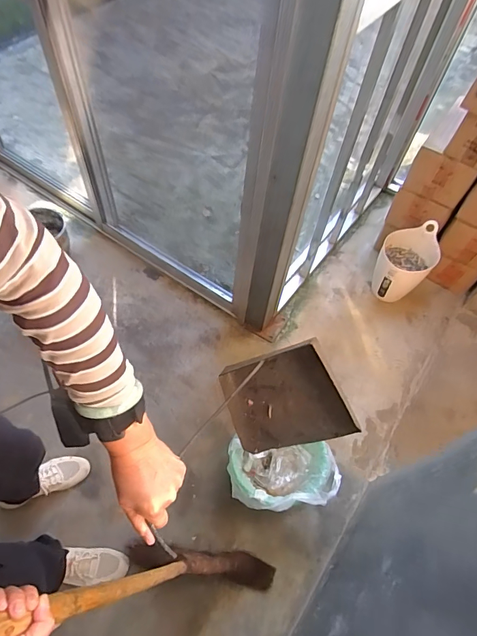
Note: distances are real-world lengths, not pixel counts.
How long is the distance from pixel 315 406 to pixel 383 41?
2.897 feet

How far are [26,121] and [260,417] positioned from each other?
7.919 ft

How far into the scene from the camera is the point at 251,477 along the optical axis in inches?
39.25

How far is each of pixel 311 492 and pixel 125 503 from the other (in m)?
0.645

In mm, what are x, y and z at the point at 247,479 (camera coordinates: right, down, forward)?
(24, 427, 965)

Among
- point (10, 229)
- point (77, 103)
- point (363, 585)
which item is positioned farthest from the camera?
point (77, 103)

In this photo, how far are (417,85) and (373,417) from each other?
1462 millimetres

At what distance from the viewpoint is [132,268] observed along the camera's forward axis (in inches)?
64.10

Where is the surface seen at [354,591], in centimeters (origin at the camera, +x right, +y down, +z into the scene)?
(24.1, 57.0, 74.6)

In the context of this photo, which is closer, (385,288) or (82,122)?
(82,122)

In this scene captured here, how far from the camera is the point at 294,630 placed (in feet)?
3.062

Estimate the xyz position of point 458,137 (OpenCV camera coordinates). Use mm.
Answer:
(682, -552, 1301)

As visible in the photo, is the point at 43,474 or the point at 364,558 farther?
the point at 43,474

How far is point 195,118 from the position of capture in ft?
7.977

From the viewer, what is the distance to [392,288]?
1.543m

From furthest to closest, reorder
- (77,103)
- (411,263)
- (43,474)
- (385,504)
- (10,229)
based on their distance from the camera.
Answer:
(411,263), (77,103), (43,474), (385,504), (10,229)

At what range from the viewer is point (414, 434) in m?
1.351

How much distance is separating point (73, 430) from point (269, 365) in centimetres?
58.2

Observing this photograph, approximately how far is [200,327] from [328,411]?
0.774 meters

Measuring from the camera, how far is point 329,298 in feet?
5.362

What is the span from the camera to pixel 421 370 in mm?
1449

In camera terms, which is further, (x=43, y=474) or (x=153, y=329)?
(x=153, y=329)

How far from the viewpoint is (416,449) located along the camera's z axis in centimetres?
131.0
